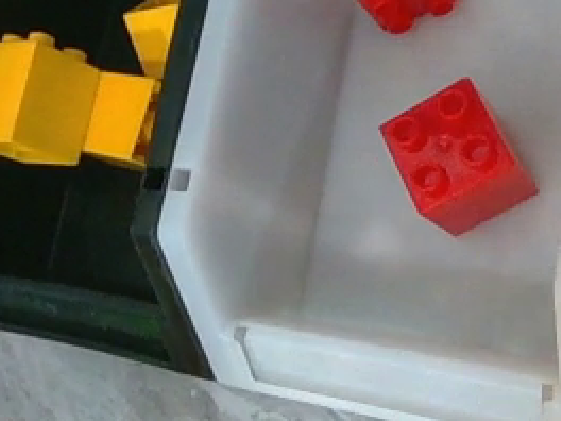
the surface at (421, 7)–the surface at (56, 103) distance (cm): 13.7
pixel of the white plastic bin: (332, 275)
